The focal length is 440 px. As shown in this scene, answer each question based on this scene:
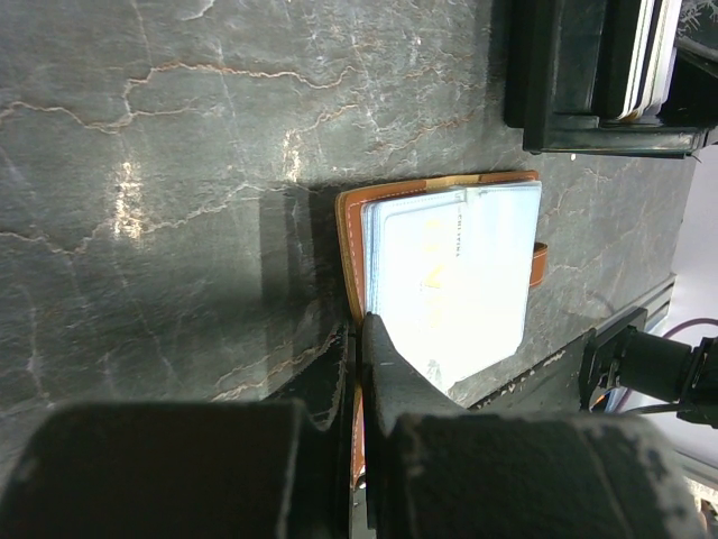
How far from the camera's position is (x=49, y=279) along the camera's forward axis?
0.096 meters

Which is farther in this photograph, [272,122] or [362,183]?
[362,183]

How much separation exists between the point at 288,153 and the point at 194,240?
3.9 cm

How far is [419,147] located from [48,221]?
0.127 meters

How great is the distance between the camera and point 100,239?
101 millimetres

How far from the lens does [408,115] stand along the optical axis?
166mm

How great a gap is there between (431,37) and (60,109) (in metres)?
0.129

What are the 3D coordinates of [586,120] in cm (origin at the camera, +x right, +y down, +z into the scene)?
(9.0, -6.1, 17.8)

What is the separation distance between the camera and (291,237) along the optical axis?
0.140 meters

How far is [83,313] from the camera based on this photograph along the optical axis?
10.2cm

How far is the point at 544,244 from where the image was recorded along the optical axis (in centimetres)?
28.7

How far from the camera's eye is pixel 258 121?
12.3 cm

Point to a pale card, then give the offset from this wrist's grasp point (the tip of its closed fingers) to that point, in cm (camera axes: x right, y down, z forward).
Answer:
(449,281), offset (3.6, -1.5, 2.9)

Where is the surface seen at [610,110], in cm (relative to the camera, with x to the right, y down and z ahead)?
(9.9, -6.4, 17.5)

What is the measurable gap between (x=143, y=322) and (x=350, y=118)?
9.0cm

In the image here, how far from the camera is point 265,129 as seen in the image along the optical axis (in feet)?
0.410

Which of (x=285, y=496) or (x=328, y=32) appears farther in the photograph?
(x=328, y=32)

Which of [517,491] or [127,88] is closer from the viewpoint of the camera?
[517,491]
